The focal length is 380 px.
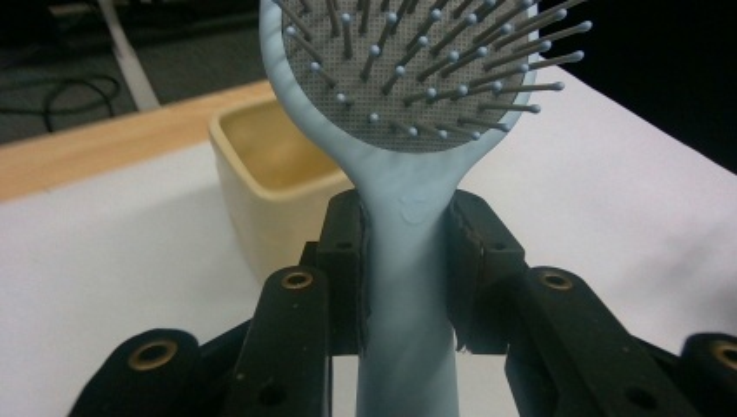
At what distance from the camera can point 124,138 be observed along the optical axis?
14.58 inches

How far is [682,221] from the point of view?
361 mm

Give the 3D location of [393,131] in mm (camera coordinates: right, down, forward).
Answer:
(6, -17, 83)

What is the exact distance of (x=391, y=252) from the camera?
88 mm

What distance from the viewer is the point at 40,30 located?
1335mm

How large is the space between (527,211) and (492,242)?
0.980 ft

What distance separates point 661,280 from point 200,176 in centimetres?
40.1

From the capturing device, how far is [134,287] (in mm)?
257

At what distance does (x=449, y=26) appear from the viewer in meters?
0.083

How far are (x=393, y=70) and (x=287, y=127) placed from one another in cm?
17.5

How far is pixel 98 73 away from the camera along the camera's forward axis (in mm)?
1410

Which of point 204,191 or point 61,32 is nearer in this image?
point 204,191

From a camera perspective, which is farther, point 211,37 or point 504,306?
point 211,37

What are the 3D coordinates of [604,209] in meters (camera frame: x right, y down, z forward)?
(0.225, 0.000, 0.359)

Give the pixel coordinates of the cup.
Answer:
(268, 183)

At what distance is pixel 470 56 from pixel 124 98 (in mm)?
1588

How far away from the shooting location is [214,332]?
9.60 inches

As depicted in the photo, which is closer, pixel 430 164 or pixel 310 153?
pixel 430 164
